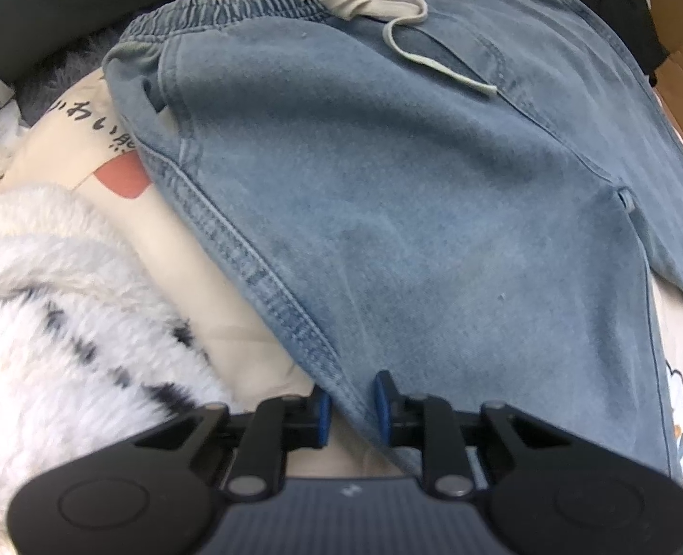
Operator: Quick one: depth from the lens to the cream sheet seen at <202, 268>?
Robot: Approximately 17.1 cm.
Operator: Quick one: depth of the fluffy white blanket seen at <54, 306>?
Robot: Approximately 9.1 cm.
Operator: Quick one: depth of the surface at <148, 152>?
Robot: Approximately 15.5 cm.
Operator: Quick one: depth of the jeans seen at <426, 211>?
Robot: Approximately 18.0 cm.
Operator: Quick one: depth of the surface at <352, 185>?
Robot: Approximately 17.7 cm.
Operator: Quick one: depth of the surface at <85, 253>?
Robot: Approximately 10.9 cm.
